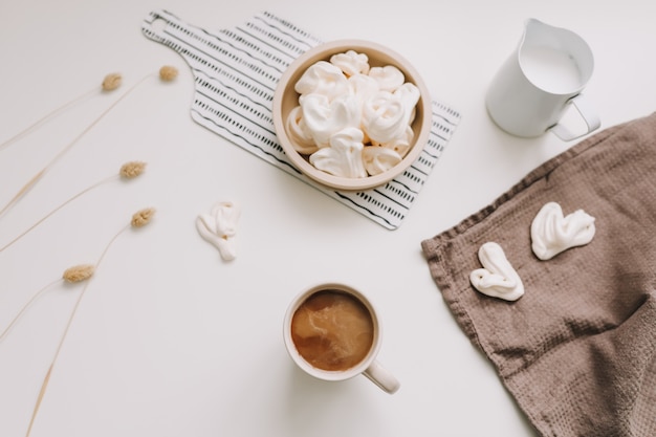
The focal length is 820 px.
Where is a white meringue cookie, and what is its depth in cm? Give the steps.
Pixel: (560, 231)
Edges: (531, 238), (593, 221)
Size in pixels = sqrt((593 - 531)^2 + (238 - 221)^2) = 64 px
Actual size: about 5.8 cm
Depth = focal length * actual size / size in pixels = 820 * 5.8 / 64 = 74.3 cm
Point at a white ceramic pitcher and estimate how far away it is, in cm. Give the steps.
Pixel: (543, 84)
Edges: (518, 135), (569, 30)
Size in pixels = sqrt((569 - 518)^2 + (135 - 30)^2) = 117 px
Actual size: about 10.5 cm
Depth = focal length * actual size / size in pixels = 820 * 10.5 / 117 = 73.6 cm
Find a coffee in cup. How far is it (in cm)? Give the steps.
Pixel: (335, 335)
Edges: (296, 298), (395, 390)
Size in pixels = sqrt((395 - 296)^2 + (390 - 298)^2) = 135 px
Actual size: about 11.1 cm
Depth = focal length * actual size / size in pixels = 820 * 11.1 / 135 = 67.4 cm
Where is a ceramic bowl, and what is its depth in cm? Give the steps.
Pixel: (292, 101)
Edges: (274, 99), (431, 122)
Size in pixels = sqrt((431 - 274)^2 + (122 - 99)^2) = 159 px
Actual size: about 14.3 cm
Depth = focal length * actual size / size in pixels = 820 * 14.3 / 159 = 73.7 cm
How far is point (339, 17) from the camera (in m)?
0.803
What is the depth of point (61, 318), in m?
0.726
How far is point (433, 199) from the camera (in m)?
0.762
